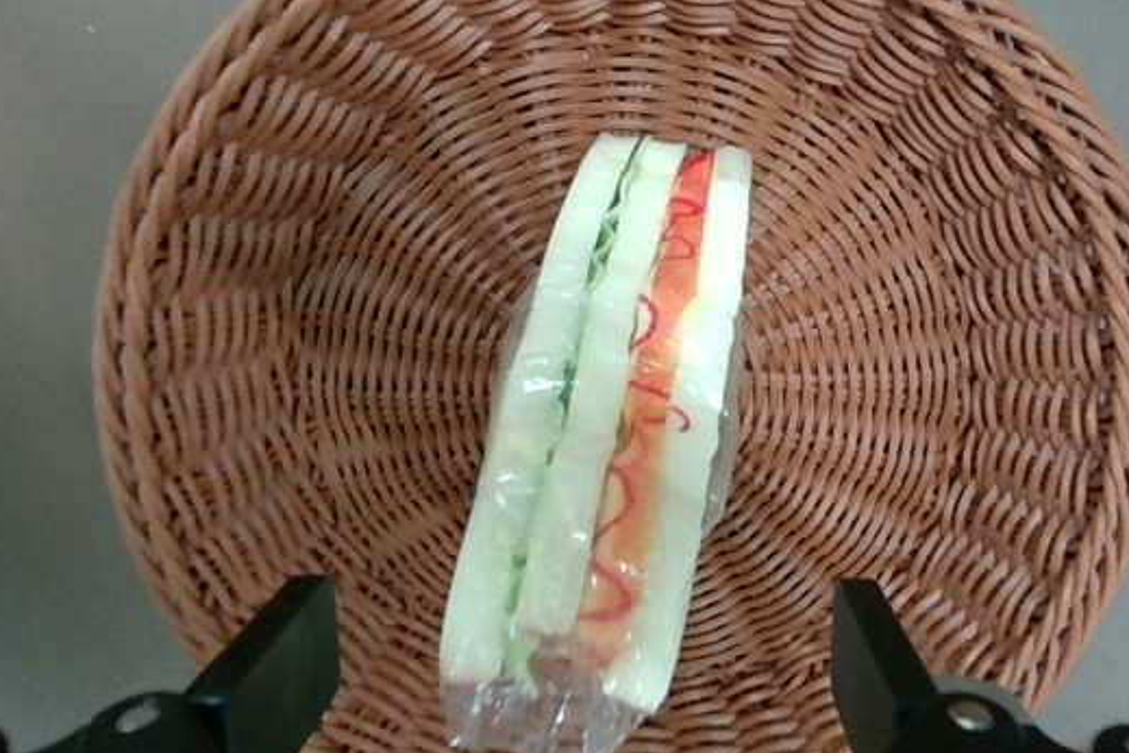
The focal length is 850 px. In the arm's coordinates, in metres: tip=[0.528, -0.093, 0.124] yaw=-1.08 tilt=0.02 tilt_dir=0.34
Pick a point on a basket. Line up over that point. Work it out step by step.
Basket: at (346, 186)
Where the gripper would land: (592, 587)
Gap right in the picture ≈ -0.081 m
Gap up in the picture ≈ 0.081 m
Picture right, in the arm's axes = (cos(yaw), sin(yaw)) = (cos(-1.08), sin(-1.08)) = (0.471, -0.882)
Picture up, in the arm's axes = (-sin(yaw), cos(yaw)) = (0.882, 0.471)
Move = gap right × picture right + gap up × picture up = -0.081 × (0.471, -0.882) + 0.081 × (0.882, 0.471) = (0.033, 0.110) m
Target = tip + move = (0.528, -0.093) + (0.033, 0.110) = (0.561, 0.017) m
Length of the move = √(0.033² + 0.110²) = 0.115 m
Lined up before the move (within 0.02 m)? 0.115 ≥ 0.02, so no
